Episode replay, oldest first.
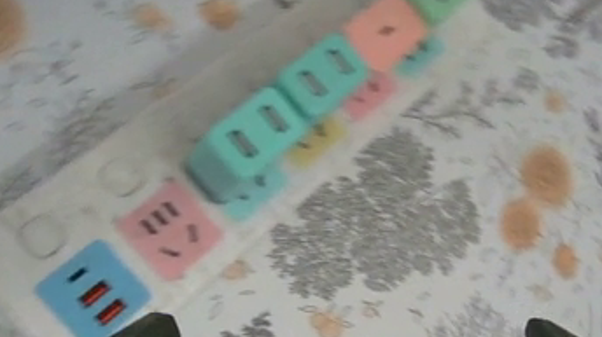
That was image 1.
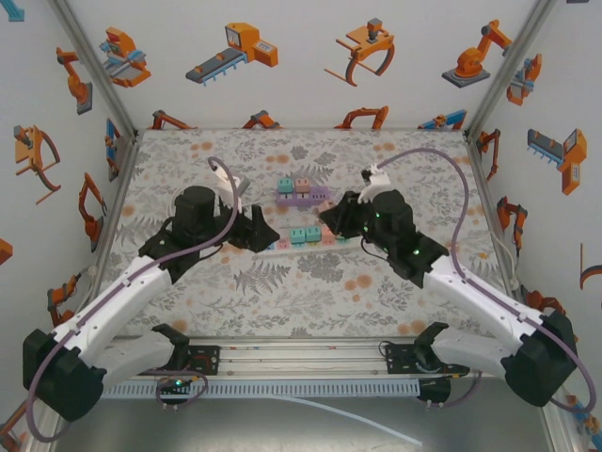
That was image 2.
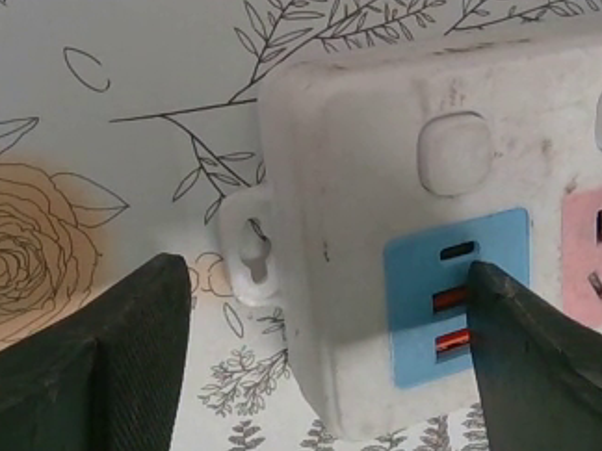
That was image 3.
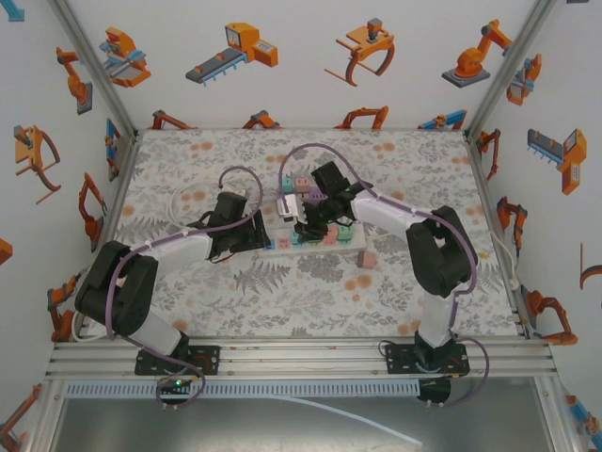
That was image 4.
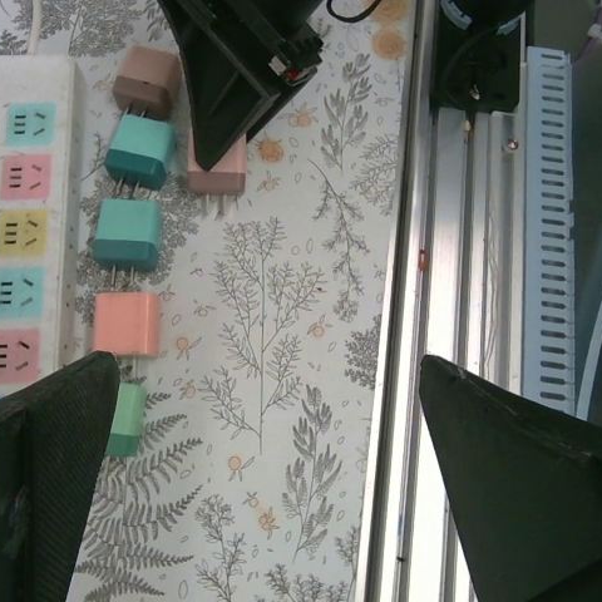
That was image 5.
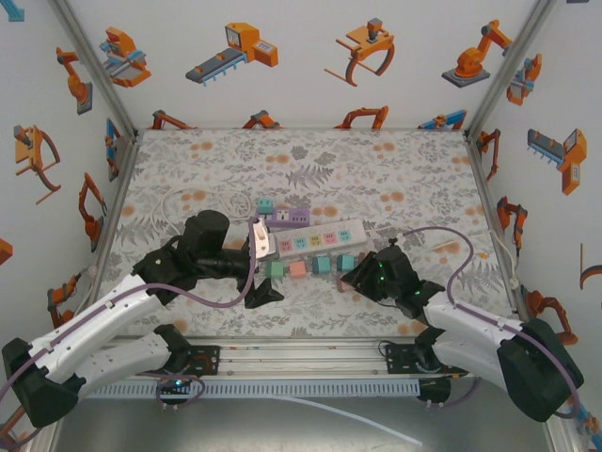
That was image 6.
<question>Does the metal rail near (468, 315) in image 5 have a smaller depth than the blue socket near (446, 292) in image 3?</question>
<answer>no</answer>
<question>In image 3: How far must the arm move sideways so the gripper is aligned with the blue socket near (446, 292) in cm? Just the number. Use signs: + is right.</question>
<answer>+2.5</answer>
